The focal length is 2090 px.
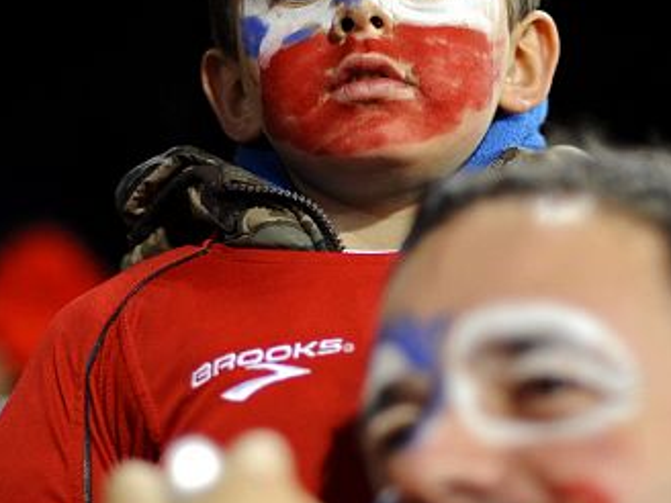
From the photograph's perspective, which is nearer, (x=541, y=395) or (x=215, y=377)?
(x=541, y=395)

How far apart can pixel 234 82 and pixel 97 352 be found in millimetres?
396

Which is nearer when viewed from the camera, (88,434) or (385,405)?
(385,405)

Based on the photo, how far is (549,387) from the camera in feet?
4.95

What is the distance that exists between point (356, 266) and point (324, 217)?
78mm

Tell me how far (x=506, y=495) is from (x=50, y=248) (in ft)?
20.7

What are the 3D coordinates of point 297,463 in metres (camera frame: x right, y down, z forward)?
(-0.04, 0.20, 1.97)

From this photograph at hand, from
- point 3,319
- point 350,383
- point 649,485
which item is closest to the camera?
point 649,485

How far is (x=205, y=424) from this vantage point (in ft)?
6.58

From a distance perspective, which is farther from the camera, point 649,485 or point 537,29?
point 537,29

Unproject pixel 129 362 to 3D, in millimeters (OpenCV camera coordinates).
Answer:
(-206, 112, 2107)

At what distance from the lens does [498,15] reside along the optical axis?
7.29 ft

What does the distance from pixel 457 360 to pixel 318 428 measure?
466 mm

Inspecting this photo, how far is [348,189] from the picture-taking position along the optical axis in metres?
2.19

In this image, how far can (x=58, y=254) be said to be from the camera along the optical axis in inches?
305

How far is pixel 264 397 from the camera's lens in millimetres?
2013

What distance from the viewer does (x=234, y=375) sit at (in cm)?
204

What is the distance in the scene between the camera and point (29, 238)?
775cm

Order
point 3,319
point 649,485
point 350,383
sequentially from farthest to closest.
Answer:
point 3,319 > point 350,383 > point 649,485

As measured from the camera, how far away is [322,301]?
2101mm

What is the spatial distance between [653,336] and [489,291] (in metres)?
0.13

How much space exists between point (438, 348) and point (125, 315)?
2.18ft

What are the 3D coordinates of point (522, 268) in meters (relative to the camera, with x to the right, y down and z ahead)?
(0.14, 0.01, 1.57)
